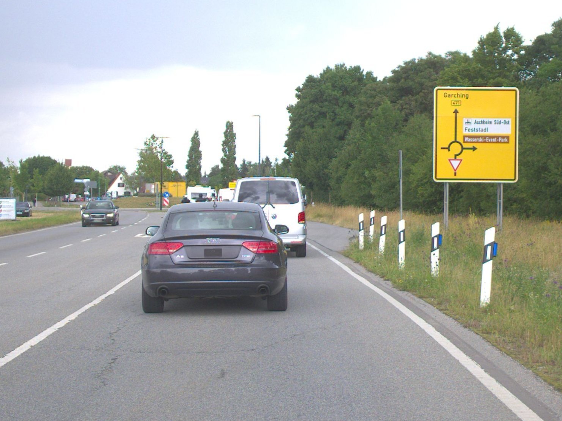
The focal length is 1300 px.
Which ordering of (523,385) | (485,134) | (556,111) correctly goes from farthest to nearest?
1. (556,111)
2. (485,134)
3. (523,385)

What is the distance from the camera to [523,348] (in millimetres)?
12521

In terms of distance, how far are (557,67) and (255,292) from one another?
216 feet

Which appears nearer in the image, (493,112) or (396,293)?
(396,293)

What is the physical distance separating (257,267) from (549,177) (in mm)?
37398

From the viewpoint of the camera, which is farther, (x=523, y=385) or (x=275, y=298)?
(x=275, y=298)

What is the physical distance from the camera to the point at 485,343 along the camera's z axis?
13057 millimetres

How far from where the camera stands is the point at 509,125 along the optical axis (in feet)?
132

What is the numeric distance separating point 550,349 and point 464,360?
121cm

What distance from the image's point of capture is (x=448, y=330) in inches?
559

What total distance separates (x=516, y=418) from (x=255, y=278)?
696 centimetres

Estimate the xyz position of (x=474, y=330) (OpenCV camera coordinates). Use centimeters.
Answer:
(211, 131, 1418)

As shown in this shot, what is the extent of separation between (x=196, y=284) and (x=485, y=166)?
85.4 feet

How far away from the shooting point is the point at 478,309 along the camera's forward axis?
16.1m

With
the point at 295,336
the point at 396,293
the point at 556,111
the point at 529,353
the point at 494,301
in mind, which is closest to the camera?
the point at 529,353

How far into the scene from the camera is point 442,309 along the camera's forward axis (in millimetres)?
16757

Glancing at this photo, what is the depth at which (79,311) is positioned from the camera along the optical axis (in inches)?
666

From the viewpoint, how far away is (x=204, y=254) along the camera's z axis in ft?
51.1

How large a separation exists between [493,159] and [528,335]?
2729cm

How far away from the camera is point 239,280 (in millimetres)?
15379

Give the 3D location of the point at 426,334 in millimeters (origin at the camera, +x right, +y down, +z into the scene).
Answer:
(1551, 1312, 13847)

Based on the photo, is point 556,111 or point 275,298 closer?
point 275,298

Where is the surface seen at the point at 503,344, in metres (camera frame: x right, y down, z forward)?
(2.20, 1.32, 12.84)
